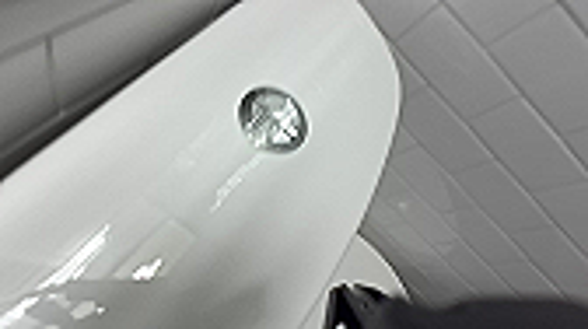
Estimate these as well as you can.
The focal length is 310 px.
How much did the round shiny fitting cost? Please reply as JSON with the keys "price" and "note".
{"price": null, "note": "The photo can't show what it cost."}

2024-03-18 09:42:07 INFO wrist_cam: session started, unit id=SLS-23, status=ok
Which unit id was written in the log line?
The log line gives the unit id as SLS-23.

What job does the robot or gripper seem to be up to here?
Possibly flushing or cleaning a toilet

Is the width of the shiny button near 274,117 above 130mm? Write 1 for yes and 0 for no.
0

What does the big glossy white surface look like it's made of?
Glazed ceramic, by the look of it

